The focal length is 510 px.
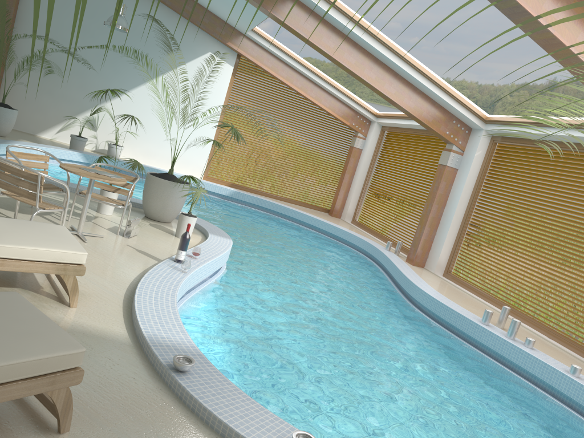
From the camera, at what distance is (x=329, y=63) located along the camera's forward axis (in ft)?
68.5

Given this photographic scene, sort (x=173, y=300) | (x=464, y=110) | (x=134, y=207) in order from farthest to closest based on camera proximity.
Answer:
(x=464, y=110), (x=134, y=207), (x=173, y=300)

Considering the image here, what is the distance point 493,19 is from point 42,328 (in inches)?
774

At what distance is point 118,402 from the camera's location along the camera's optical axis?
276 centimetres

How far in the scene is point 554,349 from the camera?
7.04 meters

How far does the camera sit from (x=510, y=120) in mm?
9156

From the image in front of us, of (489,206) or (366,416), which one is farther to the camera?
(489,206)

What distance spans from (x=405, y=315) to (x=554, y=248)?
2.92 meters

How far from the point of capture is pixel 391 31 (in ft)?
65.1

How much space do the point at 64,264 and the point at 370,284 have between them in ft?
19.9

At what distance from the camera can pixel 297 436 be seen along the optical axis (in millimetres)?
2697

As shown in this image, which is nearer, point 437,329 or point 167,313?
point 167,313

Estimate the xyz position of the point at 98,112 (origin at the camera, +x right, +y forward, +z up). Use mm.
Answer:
(-4832, 12622, 2654)

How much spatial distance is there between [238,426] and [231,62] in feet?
41.1

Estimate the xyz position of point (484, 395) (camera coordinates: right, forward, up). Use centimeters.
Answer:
(200, 525, -183)

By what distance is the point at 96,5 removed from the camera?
1277 cm

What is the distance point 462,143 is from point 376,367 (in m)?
6.64

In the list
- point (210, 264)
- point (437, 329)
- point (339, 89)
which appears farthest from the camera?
point (339, 89)

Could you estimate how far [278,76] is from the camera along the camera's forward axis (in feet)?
46.1

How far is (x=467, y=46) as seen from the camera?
61.4 ft

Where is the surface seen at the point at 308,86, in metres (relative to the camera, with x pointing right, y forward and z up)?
(0.48, 14.32, 3.75)

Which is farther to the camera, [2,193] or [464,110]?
[464,110]

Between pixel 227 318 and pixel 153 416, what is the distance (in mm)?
2479
